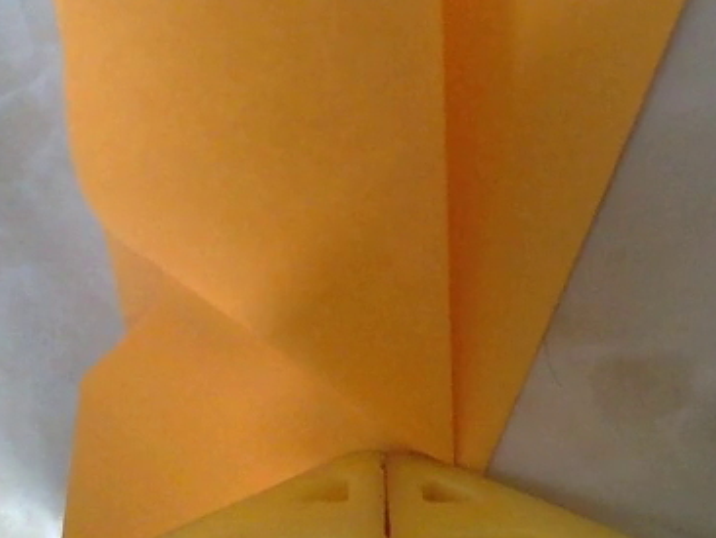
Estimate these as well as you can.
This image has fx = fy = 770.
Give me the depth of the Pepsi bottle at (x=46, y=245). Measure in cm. Pepsi bottle not visible.
